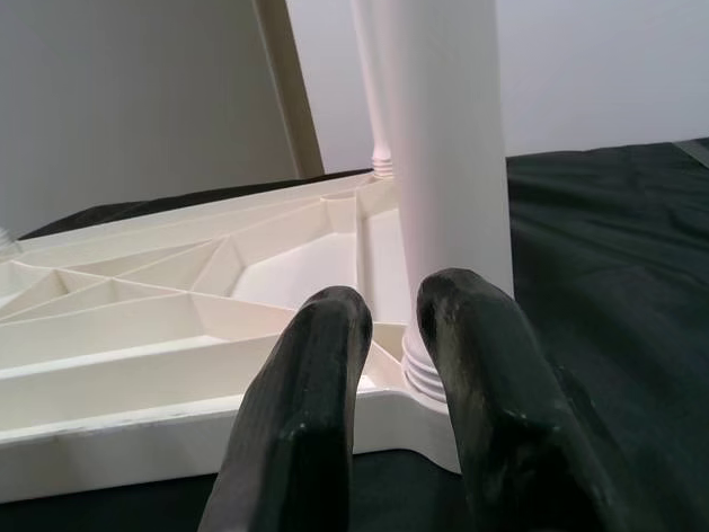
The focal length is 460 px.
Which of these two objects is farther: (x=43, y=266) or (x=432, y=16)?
(x=43, y=266)

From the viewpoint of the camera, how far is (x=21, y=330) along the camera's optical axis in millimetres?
227

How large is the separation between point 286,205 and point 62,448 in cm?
21.9

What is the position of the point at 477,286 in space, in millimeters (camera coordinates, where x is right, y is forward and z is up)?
(21, 80, -4)

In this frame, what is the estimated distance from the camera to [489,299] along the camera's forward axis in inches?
3.02

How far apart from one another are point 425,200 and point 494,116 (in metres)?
0.03

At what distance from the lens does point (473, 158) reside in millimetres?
124

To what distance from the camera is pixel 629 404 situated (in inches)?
6.80

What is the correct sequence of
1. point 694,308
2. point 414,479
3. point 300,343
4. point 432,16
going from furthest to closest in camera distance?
point 694,308
point 414,479
point 432,16
point 300,343

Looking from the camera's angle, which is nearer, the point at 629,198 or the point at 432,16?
the point at 432,16

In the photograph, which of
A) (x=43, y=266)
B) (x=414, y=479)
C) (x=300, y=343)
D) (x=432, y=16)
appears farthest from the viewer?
(x=43, y=266)

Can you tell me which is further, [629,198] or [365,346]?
[629,198]

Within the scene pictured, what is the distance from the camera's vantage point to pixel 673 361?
189mm

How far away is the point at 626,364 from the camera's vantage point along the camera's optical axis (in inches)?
7.56

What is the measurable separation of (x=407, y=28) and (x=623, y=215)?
30.4 centimetres

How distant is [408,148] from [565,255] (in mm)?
215

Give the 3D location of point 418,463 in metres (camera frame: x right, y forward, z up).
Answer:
(0.023, 0.163, -0.070)

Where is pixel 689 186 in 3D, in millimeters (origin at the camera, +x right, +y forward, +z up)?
(282, 383, 67)

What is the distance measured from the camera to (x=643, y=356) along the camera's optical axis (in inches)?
7.67

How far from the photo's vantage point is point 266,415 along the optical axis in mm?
61

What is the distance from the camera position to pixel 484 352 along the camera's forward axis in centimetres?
6.8

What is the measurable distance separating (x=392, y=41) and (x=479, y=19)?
22 mm

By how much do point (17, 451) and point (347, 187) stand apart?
25.9cm
